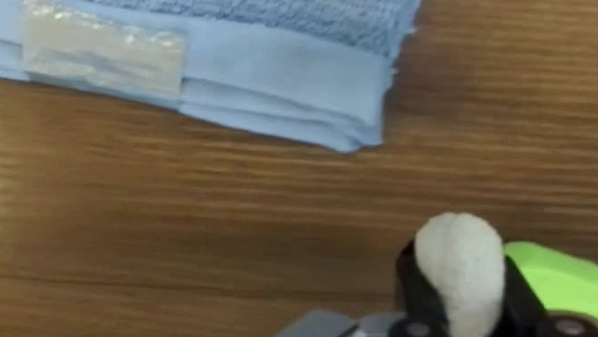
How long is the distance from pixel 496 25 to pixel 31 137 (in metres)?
0.157

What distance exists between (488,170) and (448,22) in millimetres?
50

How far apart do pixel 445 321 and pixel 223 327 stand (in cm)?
12.4

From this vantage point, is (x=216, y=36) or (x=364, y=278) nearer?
(x=216, y=36)

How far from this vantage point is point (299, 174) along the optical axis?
8.84 inches

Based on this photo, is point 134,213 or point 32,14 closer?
point 32,14

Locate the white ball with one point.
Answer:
(466, 260)

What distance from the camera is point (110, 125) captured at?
0.750ft

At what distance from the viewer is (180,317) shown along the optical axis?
24.1 cm

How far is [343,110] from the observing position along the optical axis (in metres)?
0.187

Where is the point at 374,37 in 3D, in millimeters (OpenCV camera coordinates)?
(21, -36, 186)

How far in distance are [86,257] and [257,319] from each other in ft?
0.211

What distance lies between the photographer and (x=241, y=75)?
195mm

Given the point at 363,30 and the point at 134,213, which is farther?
the point at 134,213

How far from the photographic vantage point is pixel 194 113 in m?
0.211

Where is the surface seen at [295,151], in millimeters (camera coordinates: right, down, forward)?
(-1, -5, 223)

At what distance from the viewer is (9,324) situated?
250mm

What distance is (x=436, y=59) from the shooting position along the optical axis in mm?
212
